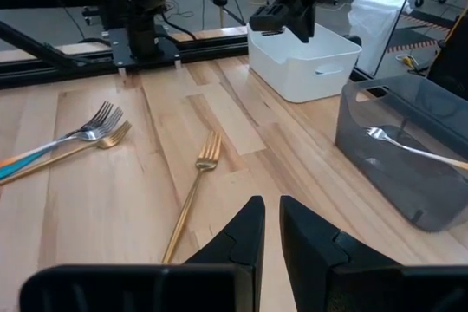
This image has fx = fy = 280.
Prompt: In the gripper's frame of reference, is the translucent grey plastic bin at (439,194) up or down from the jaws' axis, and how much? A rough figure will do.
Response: Down by 7cm.

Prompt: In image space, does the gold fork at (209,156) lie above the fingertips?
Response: Yes.

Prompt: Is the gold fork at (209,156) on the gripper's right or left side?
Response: Left.

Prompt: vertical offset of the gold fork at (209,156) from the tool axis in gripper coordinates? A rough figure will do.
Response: Down by 7cm.

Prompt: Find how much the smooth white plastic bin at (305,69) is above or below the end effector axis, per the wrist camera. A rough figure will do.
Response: Up by 3cm.

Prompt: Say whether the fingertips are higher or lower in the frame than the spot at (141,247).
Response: Higher.

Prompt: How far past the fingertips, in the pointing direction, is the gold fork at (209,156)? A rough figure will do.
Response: 25cm.

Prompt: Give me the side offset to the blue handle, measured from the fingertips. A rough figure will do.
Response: Left by 30cm.

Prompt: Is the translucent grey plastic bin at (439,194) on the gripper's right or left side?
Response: Right.

